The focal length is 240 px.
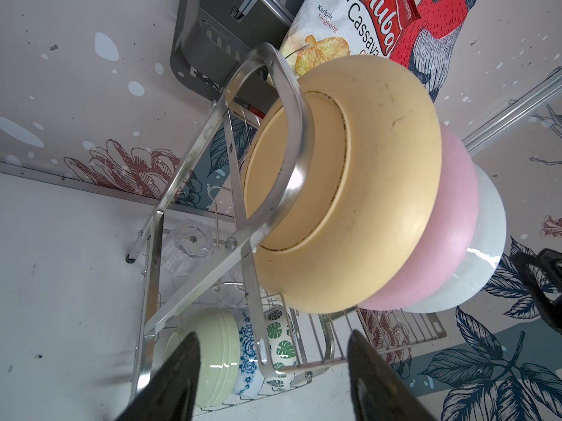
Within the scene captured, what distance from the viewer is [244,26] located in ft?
1.006

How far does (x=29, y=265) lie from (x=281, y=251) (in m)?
0.394

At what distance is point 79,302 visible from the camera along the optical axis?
1.123 feet

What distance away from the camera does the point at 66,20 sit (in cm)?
29.0

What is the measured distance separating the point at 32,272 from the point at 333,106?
0.446m

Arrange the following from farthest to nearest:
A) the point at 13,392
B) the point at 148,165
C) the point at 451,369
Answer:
the point at 451,369 → the point at 148,165 → the point at 13,392

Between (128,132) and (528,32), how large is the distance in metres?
0.834

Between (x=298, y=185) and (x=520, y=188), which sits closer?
(x=298, y=185)

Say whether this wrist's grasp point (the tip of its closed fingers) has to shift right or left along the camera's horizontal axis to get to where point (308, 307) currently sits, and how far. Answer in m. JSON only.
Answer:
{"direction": "right", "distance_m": 0.023}

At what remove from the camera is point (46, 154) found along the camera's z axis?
1.324 ft

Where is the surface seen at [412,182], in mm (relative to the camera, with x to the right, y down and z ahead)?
(68, -14, 126)

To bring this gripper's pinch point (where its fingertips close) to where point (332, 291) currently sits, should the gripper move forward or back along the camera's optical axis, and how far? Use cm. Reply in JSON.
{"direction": "forward", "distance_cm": 5.4}

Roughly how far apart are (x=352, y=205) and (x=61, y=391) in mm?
405

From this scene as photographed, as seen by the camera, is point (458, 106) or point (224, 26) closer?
point (224, 26)

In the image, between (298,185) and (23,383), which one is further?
(23,383)

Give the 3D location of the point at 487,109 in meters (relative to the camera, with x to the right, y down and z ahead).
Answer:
(0.555, -0.255, 0.652)

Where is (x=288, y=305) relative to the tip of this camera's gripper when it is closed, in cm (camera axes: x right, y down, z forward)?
(1.0, 1.6, 8.1)

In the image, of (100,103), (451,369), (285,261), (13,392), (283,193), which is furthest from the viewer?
(451,369)

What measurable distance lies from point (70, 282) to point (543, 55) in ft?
3.439

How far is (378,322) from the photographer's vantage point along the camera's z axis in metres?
0.833

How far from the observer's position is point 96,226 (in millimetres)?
413

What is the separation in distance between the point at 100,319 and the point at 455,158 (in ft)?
1.560

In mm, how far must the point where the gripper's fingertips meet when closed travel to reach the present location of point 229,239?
76

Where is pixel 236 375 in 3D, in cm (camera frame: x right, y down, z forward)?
(-5.7, 19.4, 30.1)

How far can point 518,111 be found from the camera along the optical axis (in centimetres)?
65.5

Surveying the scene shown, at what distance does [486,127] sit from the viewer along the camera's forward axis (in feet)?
2.269

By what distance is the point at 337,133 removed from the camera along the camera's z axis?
0.152m
